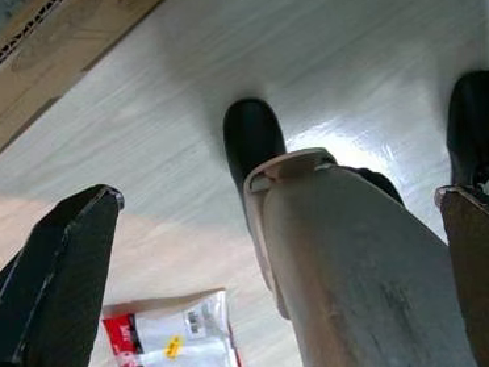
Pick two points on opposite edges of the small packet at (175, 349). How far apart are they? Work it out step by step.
Real size ≈ 14.8 cm
Edges: (119, 363), (231, 337)
Size in the image = √((231 − 119)² + (363 − 337)²) = 115 px
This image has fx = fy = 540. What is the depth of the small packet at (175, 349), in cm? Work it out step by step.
Distance = focal length × real size ÷ size in the image = 540 × 14.8 ÷ 115 = 69.5 cm
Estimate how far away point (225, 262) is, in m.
0.670
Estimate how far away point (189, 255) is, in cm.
65.9
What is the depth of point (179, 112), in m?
0.620
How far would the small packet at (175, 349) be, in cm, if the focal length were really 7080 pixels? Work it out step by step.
Distance = focal length × real size ÷ size in the image = 7080 × 14.8 ÷ 115 = 911.2 cm
